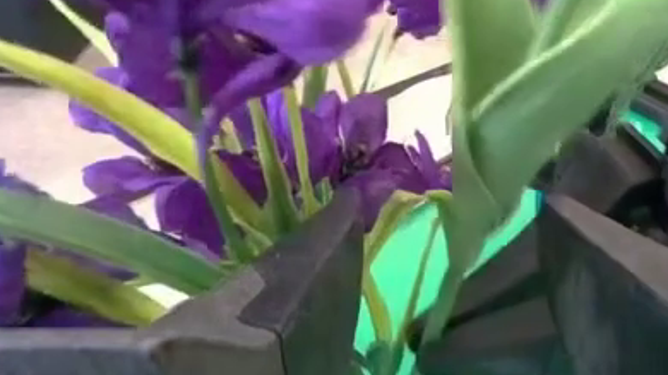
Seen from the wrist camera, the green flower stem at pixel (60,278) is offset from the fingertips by 81 millimetres left.
